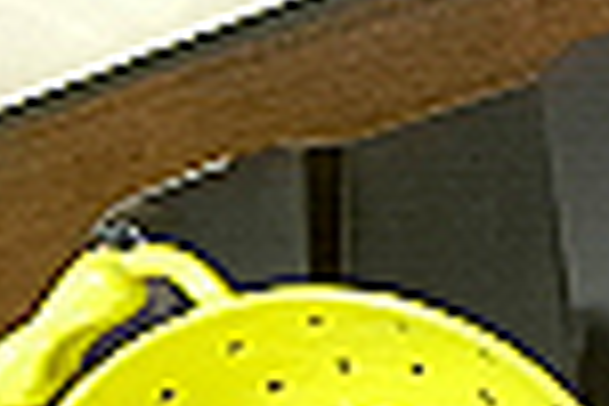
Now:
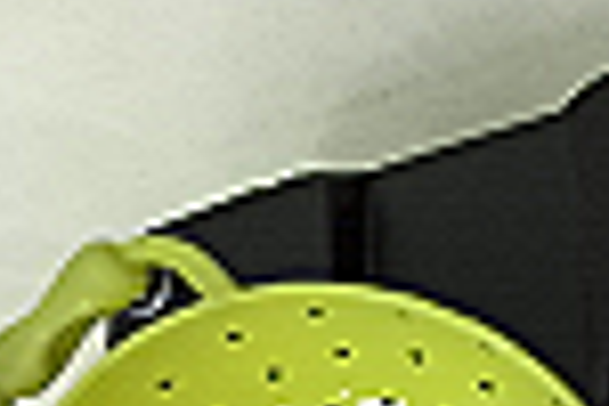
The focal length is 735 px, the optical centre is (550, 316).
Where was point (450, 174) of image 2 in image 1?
[426, 146]
